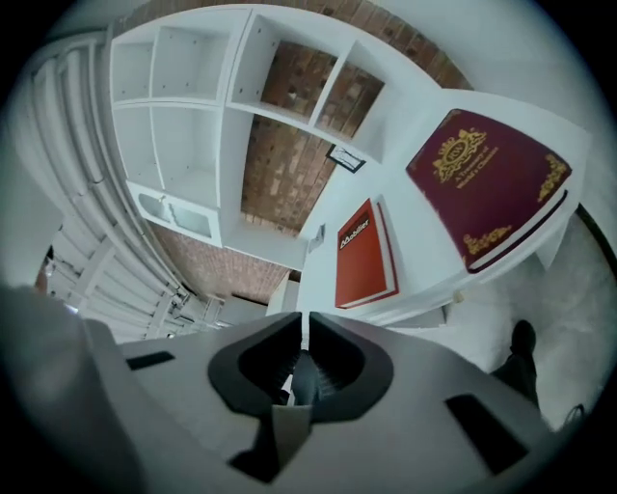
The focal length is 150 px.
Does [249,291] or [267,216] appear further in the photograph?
[249,291]

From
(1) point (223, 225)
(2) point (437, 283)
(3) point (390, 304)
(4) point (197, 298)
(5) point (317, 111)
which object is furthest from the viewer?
(4) point (197, 298)

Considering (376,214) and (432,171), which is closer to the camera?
(432,171)

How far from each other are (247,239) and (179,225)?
1.378 ft

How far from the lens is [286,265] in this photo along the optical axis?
2.904ft

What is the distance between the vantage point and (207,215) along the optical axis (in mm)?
595

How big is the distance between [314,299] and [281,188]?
2.089 ft

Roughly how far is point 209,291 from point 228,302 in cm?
71.9

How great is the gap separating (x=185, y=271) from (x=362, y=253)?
9.624 ft

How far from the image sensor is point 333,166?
2.273 ft

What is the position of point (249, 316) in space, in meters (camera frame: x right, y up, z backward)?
(-1.058, -1.333, -2.414)

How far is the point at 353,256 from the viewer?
0.360 metres

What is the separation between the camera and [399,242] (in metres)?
0.269

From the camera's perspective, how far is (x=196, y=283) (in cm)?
249.9

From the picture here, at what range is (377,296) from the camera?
0.269 m

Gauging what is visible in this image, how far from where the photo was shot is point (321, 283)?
0.587 meters

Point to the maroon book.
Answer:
(487,183)

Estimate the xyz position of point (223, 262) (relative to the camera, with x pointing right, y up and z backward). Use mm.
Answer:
(-1022, -229, -1633)
